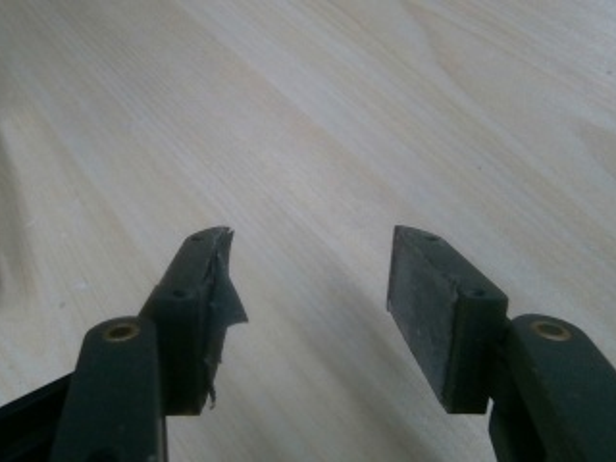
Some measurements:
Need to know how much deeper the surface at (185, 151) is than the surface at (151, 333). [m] 0.094
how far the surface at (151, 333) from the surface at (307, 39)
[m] 0.149
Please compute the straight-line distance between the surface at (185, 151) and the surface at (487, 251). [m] 0.113
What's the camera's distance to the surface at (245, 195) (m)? 0.150
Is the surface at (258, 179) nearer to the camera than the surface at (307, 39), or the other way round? surface at (258, 179)
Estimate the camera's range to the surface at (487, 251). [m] 0.140
